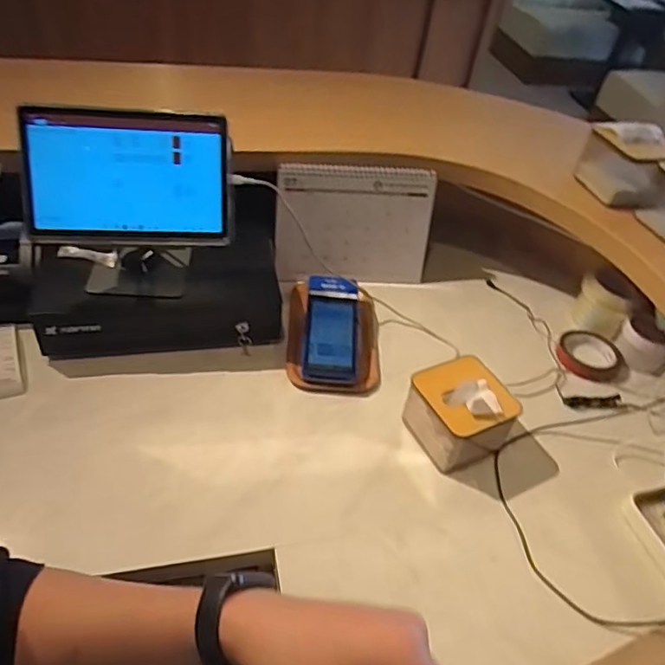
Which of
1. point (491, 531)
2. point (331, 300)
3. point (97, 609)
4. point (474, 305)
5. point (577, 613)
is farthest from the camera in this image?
point (474, 305)

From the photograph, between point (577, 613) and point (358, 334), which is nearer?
point (577, 613)

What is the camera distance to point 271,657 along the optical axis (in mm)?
293

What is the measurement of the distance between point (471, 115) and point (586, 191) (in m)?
0.380

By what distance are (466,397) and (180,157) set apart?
0.467 m

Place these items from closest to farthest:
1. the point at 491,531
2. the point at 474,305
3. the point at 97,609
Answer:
the point at 97,609 → the point at 491,531 → the point at 474,305

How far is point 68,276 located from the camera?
82.1 cm

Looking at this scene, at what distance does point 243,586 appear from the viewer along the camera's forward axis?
33.1 centimetres

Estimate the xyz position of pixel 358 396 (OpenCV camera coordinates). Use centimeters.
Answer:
(3.8, 9.1, 82.0)

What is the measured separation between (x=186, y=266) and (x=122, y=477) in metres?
0.312

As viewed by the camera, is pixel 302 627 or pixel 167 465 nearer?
pixel 302 627

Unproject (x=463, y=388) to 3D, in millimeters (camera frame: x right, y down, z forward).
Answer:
(164, 70, 714)

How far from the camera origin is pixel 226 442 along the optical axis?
73.7cm

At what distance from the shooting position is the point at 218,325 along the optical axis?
2.716 feet

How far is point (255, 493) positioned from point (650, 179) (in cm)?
72.9

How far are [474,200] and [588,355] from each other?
32.4cm

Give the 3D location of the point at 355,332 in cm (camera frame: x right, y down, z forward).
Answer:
(3.4, 0.1, 84.7)

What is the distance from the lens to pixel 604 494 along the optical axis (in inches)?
28.98

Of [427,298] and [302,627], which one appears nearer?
[302,627]

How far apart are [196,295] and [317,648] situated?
23.16 inches

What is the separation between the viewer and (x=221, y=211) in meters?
0.740

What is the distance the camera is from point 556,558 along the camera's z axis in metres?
0.675

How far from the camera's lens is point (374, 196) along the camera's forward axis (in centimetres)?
94.5
